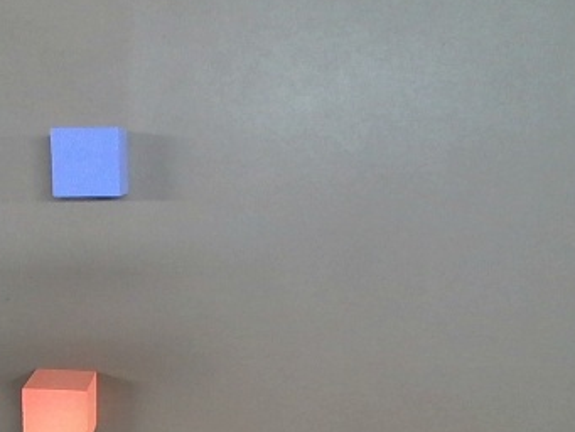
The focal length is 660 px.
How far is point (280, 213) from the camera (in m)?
0.632
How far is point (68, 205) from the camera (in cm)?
63.7
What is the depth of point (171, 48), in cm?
60.5
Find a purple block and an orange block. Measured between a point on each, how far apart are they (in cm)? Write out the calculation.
Purple block: at (88, 161), depth ≈ 56.8 cm
Orange block: at (58, 407), depth ≈ 62.0 cm
Difference in the image plane ≈ 22.8 cm
Depth difference = 62.0 − 56.8 = 5.2 cm
Distance = √(difference in the image plane² + depth difference²) = √(22.8² + 5.2²) = 23.4 cm
